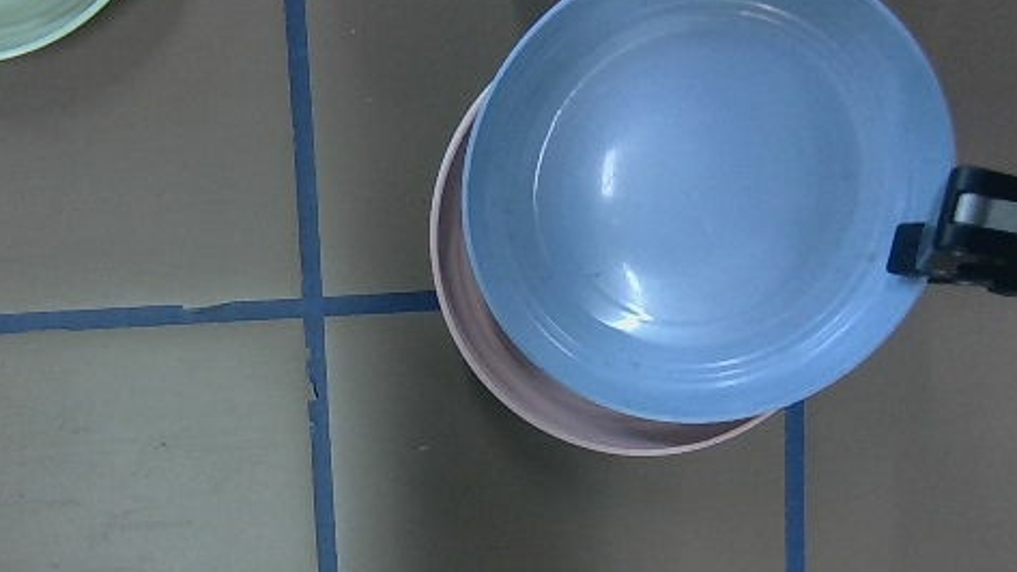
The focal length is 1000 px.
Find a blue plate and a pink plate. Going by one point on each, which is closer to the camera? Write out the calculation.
Blue plate: at (708, 140), depth ≈ 42.4 cm
Pink plate: at (508, 373), depth ≈ 48.2 cm
Depths: 42.4 < 48.2
Answer: blue plate
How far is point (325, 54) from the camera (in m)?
0.48
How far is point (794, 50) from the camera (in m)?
0.41
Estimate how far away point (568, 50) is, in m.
0.41
